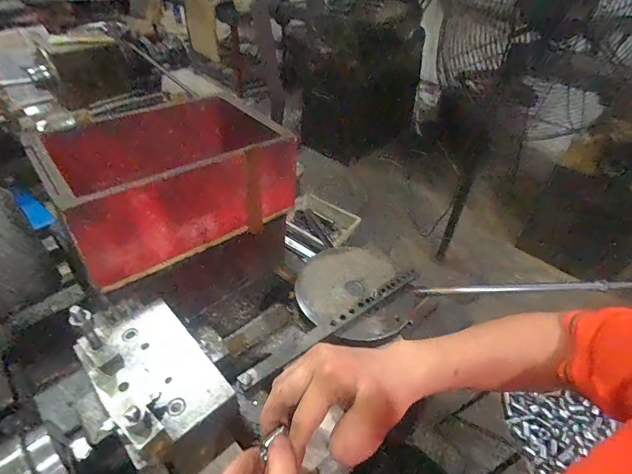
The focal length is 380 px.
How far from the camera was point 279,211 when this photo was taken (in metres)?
0.710

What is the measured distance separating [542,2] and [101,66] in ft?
3.649

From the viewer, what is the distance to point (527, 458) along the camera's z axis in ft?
2.132

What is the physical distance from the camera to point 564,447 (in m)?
0.630

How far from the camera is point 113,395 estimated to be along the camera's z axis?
42.1cm

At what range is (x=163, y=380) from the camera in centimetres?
43.4

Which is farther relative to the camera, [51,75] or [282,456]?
[51,75]

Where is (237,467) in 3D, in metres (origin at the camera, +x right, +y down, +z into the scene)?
(-0.055, 0.162, 0.265)

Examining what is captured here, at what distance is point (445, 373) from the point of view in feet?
1.049

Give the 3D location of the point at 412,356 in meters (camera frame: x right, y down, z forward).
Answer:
(0.083, 0.103, 0.326)

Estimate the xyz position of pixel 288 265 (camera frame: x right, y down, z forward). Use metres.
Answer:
(-0.062, 0.064, 0.848)

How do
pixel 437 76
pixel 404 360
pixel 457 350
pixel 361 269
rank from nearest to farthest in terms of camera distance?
pixel 404 360, pixel 457 350, pixel 437 76, pixel 361 269

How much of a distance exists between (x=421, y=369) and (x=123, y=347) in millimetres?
356

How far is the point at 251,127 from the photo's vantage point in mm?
741

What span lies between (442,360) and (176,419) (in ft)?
0.922

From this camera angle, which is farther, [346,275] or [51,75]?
[51,75]

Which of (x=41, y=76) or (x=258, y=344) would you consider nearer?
(x=258, y=344)

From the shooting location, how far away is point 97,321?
0.514 meters

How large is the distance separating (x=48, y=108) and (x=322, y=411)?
1353 mm

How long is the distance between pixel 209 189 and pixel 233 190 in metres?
0.039

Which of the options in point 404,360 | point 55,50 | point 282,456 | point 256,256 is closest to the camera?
point 282,456

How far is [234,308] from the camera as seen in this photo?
2.479 ft

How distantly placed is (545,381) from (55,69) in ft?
4.291
